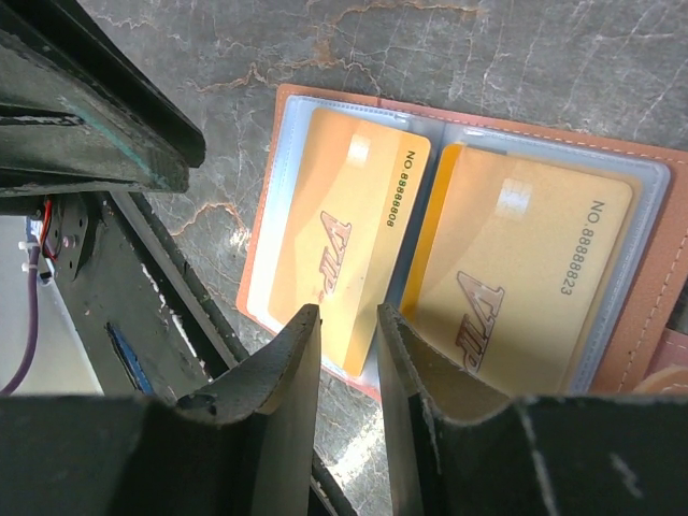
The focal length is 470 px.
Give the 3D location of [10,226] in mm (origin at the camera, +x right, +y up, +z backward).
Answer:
(-360, 34, -502)

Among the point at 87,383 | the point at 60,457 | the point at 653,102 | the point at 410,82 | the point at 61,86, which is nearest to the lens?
the point at 60,457

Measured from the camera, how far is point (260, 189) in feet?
0.71

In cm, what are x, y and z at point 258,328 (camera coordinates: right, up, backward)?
(-4.1, -3.3, -22.2)

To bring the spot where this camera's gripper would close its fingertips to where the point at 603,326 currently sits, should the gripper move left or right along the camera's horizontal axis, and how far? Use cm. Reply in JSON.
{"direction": "right", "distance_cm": 6.3}

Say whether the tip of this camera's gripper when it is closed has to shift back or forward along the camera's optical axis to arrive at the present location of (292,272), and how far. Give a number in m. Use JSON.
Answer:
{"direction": "forward", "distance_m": 0.035}

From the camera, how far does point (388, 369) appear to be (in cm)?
10.5

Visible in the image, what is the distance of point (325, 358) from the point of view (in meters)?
0.17

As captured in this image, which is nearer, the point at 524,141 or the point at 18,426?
the point at 18,426

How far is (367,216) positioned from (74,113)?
9.5 centimetres

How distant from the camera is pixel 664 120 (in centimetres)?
11.0

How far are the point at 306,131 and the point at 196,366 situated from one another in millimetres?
154

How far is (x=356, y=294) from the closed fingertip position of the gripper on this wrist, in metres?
0.01

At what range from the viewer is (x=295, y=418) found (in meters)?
0.08

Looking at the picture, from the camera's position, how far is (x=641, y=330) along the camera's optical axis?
11.1 cm

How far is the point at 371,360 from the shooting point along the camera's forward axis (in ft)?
0.53

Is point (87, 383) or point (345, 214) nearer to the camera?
point (345, 214)

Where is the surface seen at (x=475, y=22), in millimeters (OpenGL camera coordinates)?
(40, 73, -141)

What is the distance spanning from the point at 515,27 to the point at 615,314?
85 mm

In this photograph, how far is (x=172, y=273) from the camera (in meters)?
0.29

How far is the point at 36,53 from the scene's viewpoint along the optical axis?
0.414ft

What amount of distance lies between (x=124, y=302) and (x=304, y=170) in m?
0.20

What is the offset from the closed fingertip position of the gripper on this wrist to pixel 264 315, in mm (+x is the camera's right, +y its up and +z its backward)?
(-35, -7, -48)

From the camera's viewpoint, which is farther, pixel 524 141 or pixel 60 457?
pixel 524 141

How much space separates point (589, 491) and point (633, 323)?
10.1cm

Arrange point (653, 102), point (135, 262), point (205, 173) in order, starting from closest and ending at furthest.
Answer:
point (653, 102)
point (205, 173)
point (135, 262)

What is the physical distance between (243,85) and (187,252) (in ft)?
0.32
